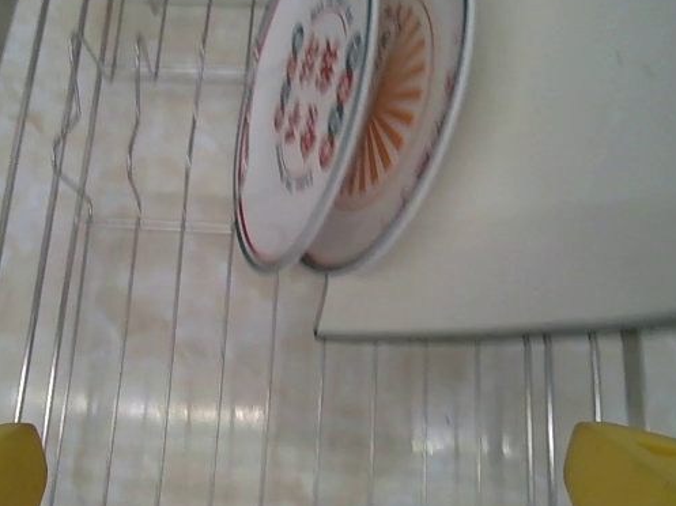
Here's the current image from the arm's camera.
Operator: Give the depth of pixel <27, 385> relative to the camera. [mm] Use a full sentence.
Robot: Seen from the camera, pixel <27, 385> lies at a depth of 331 millimeters.
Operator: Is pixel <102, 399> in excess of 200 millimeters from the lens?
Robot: yep
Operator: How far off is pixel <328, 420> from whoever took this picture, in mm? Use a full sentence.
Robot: Pixel <328, 420> has a depth from the camera of 330 millimeters.
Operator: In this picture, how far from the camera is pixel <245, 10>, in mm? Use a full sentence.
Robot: The distance between the lens and pixel <245, 10> is 381 millimeters.
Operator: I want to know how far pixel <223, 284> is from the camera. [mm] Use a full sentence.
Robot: In this image, the depth of pixel <223, 284> is roughly 345 millimeters.
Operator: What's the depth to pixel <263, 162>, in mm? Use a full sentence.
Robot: The distance from the camera to pixel <263, 162> comes out to 315 millimeters.
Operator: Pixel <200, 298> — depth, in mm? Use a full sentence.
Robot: From the lens, pixel <200, 298> is about 343 millimeters away.
